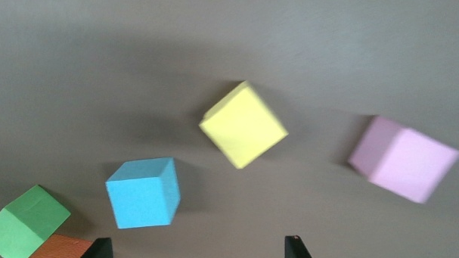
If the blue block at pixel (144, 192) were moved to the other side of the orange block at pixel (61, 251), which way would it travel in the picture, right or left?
Left

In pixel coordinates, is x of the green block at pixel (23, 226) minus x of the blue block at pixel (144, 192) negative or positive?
Negative

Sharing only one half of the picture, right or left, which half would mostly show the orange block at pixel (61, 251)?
Left

